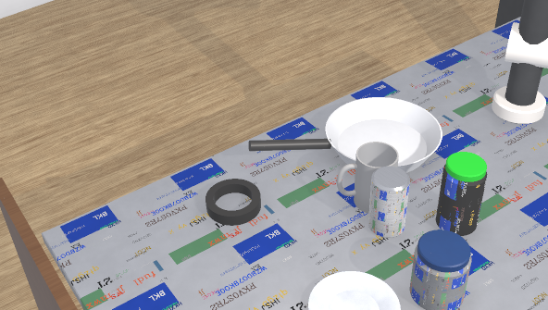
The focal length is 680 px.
Q: What's the distance from my viewpoint to the jar seen at (461, 192), in m? Digits only.
A: 1.19
Q: What's the depth to the pan seen at (369, 126), in m? Digits only.
A: 1.52
Q: Which has the larger depth value, point (442, 88) or point (363, 179)?
A: point (442, 88)
Q: I'd like the distance from the camera to point (171, 89). (in m) Digits only.
A: 2.94
